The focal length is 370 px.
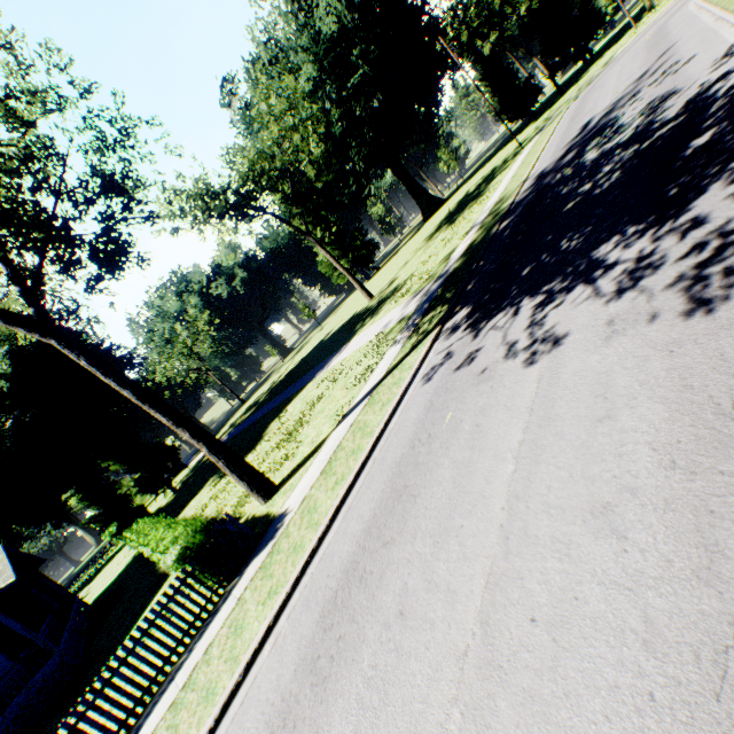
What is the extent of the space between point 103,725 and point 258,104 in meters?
67.1

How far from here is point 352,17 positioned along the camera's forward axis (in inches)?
1652

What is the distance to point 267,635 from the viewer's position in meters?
6.55

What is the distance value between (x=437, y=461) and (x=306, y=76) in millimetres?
50746

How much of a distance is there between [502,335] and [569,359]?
2.56 meters

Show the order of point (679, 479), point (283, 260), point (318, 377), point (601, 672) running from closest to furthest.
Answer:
point (601, 672) < point (679, 479) < point (318, 377) < point (283, 260)

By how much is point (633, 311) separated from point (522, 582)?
4.36 meters

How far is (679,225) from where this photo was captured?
21.0 ft

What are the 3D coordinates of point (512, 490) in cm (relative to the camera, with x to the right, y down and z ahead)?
(189, 161, 479)

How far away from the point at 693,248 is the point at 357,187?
63.4 m

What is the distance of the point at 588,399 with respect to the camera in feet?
16.2

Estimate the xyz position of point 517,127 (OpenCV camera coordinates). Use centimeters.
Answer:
(2848, -4516, 6931)

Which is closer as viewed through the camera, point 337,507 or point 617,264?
point 617,264

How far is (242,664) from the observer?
20.6 feet

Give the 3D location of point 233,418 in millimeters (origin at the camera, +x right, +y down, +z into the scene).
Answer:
(-23687, 9048, 65062)

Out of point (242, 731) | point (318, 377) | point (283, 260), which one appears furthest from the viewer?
point (283, 260)

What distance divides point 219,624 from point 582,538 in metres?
8.06

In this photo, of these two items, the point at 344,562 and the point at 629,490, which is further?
the point at 344,562

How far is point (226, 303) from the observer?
7519 cm

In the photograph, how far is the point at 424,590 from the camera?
4.66m

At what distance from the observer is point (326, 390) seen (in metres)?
19.4

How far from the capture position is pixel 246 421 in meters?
41.3

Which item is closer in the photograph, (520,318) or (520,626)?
(520,626)
